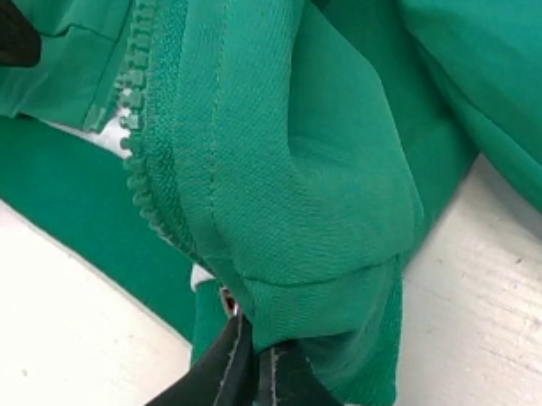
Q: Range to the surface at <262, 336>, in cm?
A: 12.5 centimeters or so.
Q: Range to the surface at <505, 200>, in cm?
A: 22.3 centimeters or so.
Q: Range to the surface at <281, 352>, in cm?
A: 11.8 centimeters or so.
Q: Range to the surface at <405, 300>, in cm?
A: 22.5 centimeters or so.
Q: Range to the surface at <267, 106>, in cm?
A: 12.1 centimeters or so.
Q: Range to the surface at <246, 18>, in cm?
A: 12.9 centimeters or so.
